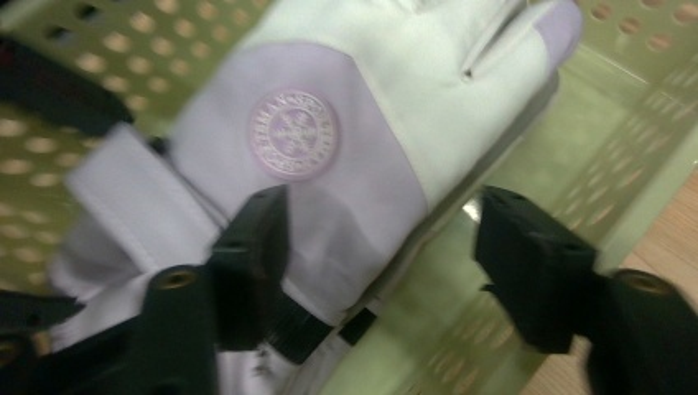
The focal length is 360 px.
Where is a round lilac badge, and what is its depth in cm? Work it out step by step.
Pixel: (295, 134)
Edges: (279, 92), (306, 175)
Size in pixels = √((306 - 279)² + (175 - 92)²) = 87 px
Actual size ≈ 2.5 cm
Depth = focal length × actual size / size in pixels = 360 × 2.5 / 87 = 10.3 cm
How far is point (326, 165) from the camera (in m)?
0.102
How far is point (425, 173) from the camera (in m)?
0.098
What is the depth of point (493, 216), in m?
0.091
